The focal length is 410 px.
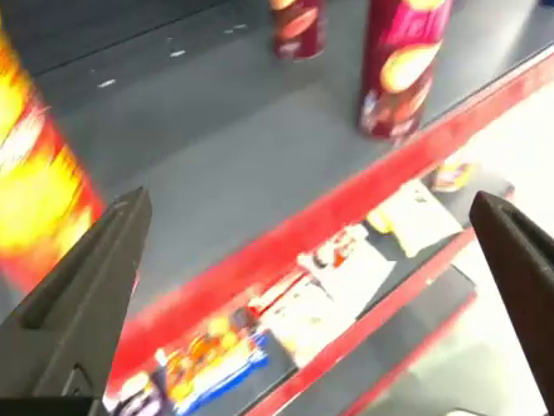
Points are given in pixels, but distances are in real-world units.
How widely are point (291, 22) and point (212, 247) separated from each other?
295mm

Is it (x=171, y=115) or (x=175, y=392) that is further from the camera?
(x=175, y=392)

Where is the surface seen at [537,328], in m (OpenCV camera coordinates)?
(0.060, 0.028, 0.094)

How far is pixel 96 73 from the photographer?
1.626 ft

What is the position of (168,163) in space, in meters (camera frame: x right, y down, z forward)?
(-0.109, -0.045, 0.420)

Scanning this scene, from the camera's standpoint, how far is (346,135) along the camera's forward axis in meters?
0.423

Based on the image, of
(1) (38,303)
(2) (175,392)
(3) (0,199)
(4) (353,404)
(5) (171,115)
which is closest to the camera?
(1) (38,303)

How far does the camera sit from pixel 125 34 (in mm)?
495

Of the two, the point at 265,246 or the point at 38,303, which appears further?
the point at 265,246

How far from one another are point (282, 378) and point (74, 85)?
0.522 metres

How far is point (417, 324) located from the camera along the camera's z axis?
1.142 metres

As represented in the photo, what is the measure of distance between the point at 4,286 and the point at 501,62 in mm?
553

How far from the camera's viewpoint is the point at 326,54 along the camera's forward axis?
519 millimetres

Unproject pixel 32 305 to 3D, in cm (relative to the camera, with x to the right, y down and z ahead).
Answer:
(-4.9, 2.0, 8.3)

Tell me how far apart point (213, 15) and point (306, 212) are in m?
0.323

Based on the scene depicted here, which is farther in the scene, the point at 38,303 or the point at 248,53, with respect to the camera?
the point at 248,53

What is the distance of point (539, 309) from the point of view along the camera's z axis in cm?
9.2

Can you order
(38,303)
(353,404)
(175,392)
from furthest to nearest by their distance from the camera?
1. (353,404)
2. (175,392)
3. (38,303)

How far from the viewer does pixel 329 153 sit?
1.337 feet

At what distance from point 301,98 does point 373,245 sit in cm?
44.1

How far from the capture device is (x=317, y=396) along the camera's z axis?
1008mm

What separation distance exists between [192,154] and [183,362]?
15.15 inches

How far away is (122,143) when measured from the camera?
0.446 m
